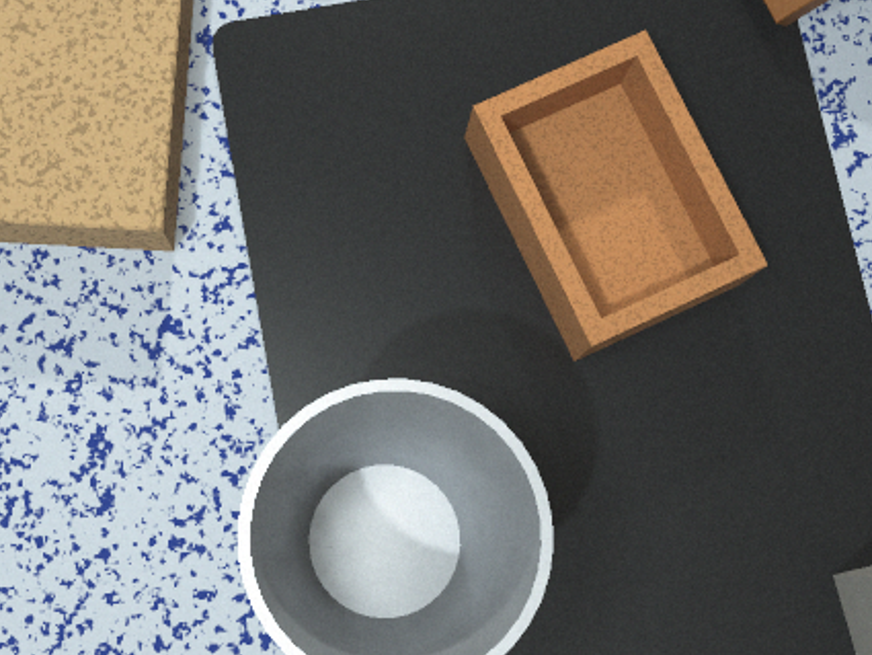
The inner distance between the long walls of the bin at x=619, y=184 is 5 centimetres.
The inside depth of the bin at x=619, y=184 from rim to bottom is 3 centimetres.
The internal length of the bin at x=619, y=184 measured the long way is 7 centimetres.
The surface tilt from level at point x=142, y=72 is 0 degrees.
